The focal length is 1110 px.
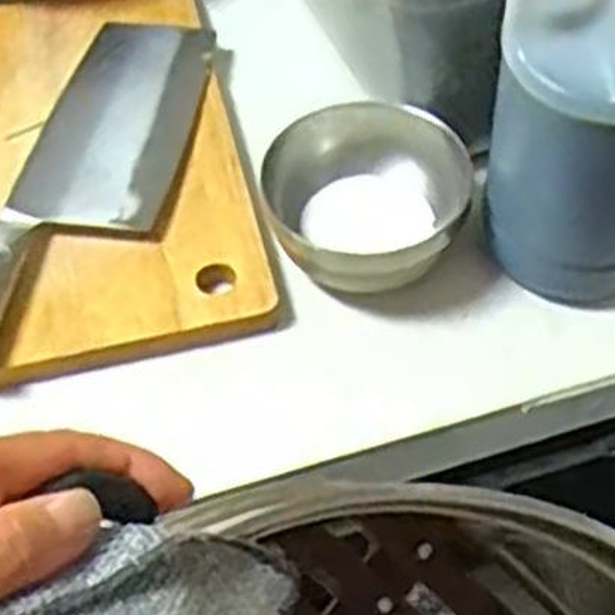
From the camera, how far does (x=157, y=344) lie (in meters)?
0.664

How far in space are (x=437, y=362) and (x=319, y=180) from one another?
0.139m

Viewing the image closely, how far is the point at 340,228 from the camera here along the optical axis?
2.287 feet

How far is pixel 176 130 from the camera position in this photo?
738 mm

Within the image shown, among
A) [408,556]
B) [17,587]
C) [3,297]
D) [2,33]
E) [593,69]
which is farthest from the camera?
[2,33]

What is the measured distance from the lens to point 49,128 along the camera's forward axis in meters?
0.761

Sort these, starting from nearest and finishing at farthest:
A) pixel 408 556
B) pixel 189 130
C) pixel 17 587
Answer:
pixel 17 587 → pixel 408 556 → pixel 189 130

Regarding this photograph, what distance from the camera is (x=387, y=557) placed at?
0.461 metres

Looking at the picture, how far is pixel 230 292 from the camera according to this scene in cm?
67.6

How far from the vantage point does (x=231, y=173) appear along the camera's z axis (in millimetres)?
730

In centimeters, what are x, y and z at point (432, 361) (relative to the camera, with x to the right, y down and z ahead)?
(7.6, 3.2, 67.3)

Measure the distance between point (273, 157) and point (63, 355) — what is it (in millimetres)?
175

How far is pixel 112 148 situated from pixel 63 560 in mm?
457

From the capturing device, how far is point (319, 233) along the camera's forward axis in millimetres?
701

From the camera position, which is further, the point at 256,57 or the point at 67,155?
the point at 256,57

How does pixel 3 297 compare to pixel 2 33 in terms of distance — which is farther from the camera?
pixel 2 33

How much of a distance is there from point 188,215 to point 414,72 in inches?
6.62

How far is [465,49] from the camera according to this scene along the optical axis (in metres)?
0.656

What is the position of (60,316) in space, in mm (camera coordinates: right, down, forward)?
(-145, 5, 656)

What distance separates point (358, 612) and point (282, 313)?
0.808 ft

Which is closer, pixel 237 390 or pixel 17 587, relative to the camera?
pixel 17 587

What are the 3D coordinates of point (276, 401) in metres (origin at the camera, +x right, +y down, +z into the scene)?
(-0.022, 0.066, 0.789)

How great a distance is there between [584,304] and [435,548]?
0.264 metres
